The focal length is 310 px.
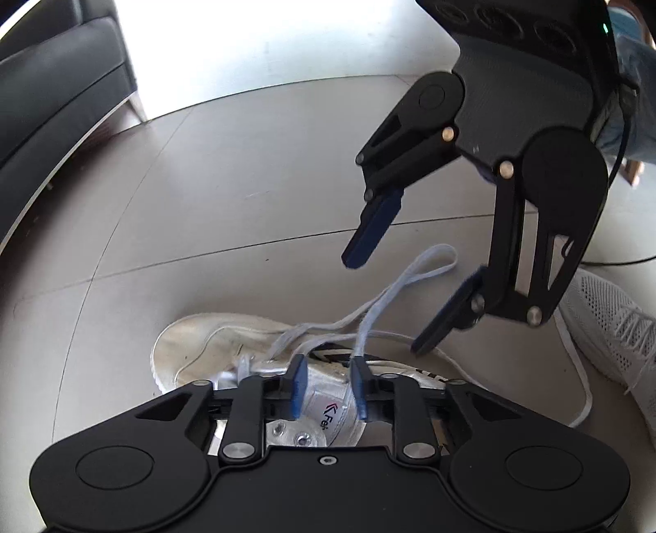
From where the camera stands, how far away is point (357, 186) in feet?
1.209

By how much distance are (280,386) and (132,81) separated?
1016mm

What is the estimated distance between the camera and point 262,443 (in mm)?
63

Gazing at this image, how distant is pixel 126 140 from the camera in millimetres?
638

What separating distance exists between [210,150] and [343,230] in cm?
34.0

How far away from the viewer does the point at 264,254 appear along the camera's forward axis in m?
0.311

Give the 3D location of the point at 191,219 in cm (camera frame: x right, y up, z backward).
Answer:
(-18.1, 8.5, -36.4)

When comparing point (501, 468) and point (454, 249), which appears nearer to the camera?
point (501, 468)

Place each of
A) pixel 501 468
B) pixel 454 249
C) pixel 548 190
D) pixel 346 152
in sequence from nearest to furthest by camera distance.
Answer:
pixel 501 468, pixel 548 190, pixel 454 249, pixel 346 152

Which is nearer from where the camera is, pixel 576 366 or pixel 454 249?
pixel 576 366

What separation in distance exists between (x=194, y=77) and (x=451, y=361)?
0.967 metres

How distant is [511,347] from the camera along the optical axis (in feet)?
0.686

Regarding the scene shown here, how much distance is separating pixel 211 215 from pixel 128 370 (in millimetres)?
215

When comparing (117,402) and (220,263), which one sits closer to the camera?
(117,402)

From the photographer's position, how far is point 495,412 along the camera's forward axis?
7.5 centimetres

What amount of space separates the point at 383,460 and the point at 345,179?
36.7cm

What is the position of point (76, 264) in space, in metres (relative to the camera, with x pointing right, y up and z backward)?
(-0.379, 0.032, -0.341)

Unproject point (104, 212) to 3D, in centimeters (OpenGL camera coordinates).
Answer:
(-39.0, 12.6, -41.3)

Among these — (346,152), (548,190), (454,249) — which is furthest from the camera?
(346,152)

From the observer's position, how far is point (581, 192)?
0.221 ft

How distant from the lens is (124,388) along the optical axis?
0.226 metres

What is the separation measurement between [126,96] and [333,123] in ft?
2.186

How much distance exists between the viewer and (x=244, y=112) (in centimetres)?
60.3
